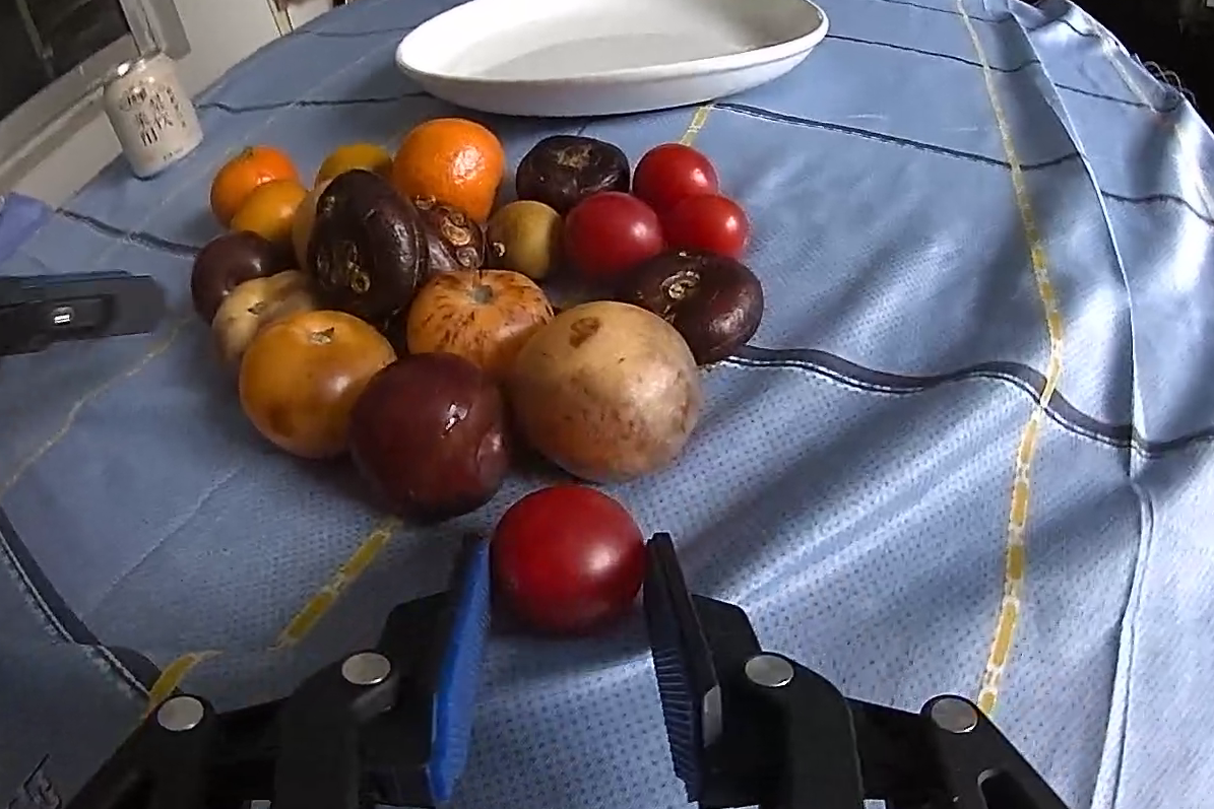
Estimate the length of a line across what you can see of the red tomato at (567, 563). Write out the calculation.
Actual size ≈ 3.0 cm
Endpoints: (567, 485), (567, 634)
Size in pixels = 634 − 485 = 149 px
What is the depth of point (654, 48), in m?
0.354
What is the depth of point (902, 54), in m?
0.335
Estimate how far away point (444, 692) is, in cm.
7.3
